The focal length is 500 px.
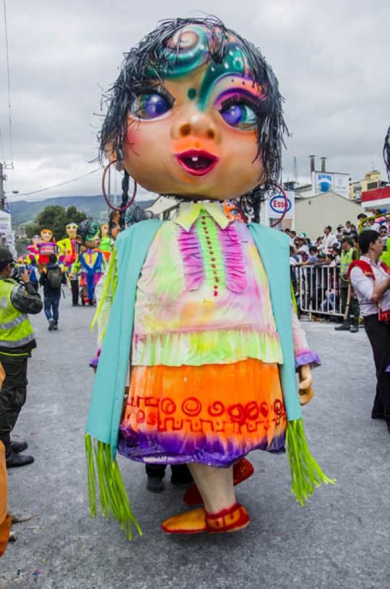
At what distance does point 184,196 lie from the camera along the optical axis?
2.35 meters

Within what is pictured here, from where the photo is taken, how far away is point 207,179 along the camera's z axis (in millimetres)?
2162

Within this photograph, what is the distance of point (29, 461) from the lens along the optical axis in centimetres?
307

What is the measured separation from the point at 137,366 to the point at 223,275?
510mm

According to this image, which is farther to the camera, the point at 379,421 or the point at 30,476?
the point at 379,421

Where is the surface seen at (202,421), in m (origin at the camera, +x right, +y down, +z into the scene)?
(0.03, 0.49, 1.92)

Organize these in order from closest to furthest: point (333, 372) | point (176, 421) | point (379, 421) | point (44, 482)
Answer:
point (176, 421)
point (44, 482)
point (379, 421)
point (333, 372)

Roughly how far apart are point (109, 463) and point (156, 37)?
5.87 feet

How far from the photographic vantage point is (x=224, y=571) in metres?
1.97

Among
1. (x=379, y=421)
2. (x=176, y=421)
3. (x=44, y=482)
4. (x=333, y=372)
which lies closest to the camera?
(x=176, y=421)

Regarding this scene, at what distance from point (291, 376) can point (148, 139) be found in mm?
1179

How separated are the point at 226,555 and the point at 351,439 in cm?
161

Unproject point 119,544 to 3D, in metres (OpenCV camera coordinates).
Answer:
(-0.33, 1.09, 2.18)

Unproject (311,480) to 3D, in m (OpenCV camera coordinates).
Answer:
(0.50, 0.79, 2.14)

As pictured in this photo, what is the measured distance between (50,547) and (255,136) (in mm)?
2009

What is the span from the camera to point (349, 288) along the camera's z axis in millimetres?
7699

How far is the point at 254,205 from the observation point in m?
2.69

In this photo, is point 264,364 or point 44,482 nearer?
point 264,364

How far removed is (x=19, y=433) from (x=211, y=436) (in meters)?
2.21

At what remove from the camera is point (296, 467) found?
2.12 meters

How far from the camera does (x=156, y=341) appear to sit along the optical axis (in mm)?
2008

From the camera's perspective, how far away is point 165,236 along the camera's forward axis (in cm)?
214

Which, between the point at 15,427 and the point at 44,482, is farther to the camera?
the point at 15,427
